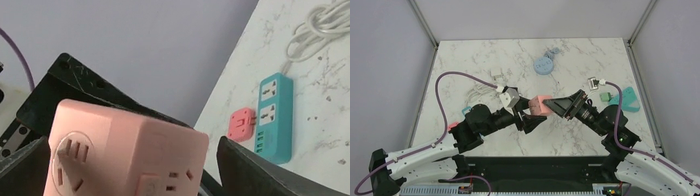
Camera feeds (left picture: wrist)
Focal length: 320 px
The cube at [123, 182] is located 2.6cm from the end effector's fingertips.
